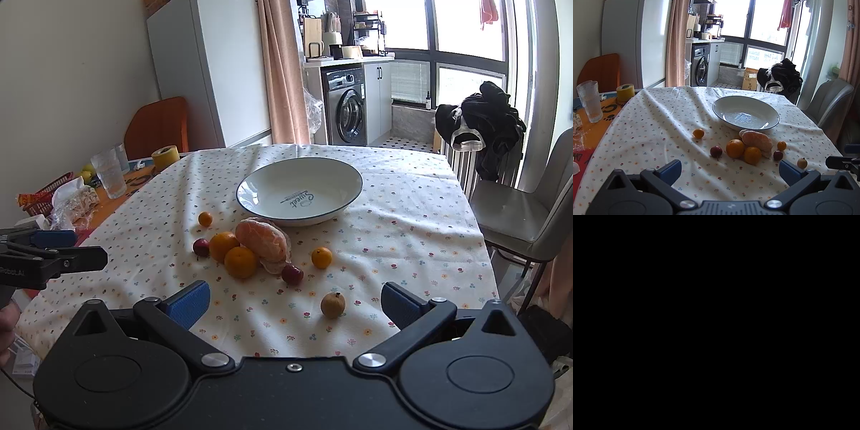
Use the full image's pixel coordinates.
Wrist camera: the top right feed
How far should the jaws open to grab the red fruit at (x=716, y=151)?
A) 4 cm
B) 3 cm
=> B)
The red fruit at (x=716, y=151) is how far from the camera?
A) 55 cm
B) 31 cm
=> B)
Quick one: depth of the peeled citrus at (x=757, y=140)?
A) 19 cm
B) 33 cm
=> B)
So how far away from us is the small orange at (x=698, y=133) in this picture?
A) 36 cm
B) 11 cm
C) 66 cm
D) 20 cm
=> A)
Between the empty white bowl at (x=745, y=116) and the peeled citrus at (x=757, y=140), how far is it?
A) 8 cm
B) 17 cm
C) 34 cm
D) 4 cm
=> B)
